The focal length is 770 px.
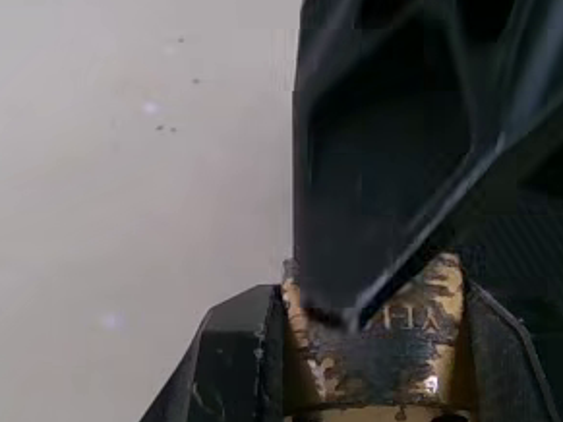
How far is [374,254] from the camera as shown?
8.8 centimetres

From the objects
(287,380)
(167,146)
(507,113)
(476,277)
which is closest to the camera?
(507,113)

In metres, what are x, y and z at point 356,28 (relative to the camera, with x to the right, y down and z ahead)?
(0.008, -0.020, 0.083)

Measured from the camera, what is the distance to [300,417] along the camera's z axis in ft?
0.297

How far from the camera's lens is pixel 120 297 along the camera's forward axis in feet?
0.714

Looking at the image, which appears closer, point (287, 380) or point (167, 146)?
point (287, 380)

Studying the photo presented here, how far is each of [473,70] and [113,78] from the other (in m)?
0.232

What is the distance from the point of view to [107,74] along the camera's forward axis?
0.950 feet

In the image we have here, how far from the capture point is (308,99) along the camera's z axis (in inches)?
3.50

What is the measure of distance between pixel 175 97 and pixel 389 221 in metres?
0.206

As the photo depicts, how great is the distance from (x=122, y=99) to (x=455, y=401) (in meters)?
0.216

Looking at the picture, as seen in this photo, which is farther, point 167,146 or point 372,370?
point 167,146

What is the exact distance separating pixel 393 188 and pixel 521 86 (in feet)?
0.066

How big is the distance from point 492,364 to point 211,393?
3.1 cm

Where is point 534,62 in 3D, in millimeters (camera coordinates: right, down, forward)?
(23, -13, 68)

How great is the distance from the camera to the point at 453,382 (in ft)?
0.290

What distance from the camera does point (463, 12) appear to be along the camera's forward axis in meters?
0.074

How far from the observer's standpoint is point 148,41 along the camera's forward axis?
30.4 cm

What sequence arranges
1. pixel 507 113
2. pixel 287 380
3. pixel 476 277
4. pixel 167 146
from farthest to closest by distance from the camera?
pixel 167 146 > pixel 476 277 > pixel 287 380 > pixel 507 113

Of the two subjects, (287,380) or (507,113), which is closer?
(507,113)

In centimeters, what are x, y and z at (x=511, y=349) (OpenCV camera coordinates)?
(2.3, 1.4, 7.6)

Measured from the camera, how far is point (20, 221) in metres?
0.238

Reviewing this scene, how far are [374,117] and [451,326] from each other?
0.088 feet
